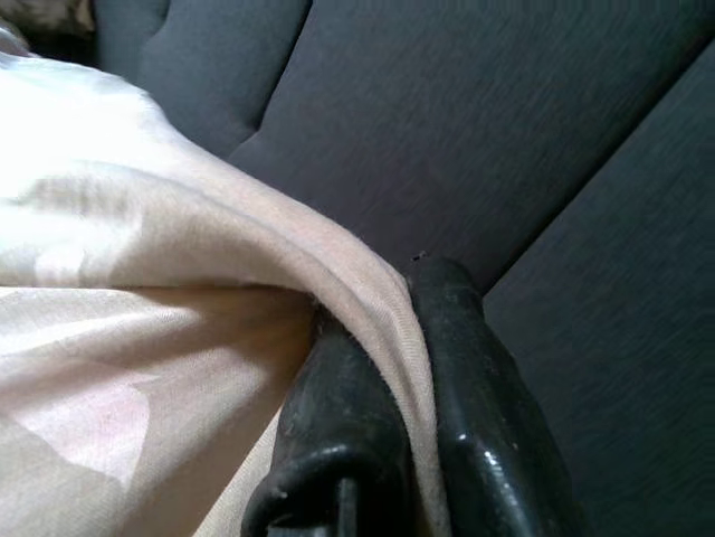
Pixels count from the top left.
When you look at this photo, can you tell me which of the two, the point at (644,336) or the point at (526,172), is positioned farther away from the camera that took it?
the point at (526,172)
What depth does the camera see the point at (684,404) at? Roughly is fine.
22 cm
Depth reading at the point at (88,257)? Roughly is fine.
9 cm
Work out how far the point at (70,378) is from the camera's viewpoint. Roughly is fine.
8 cm
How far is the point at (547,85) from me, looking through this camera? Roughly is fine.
25 cm
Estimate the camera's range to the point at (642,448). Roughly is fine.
22 cm
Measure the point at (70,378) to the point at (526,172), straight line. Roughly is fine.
25 cm
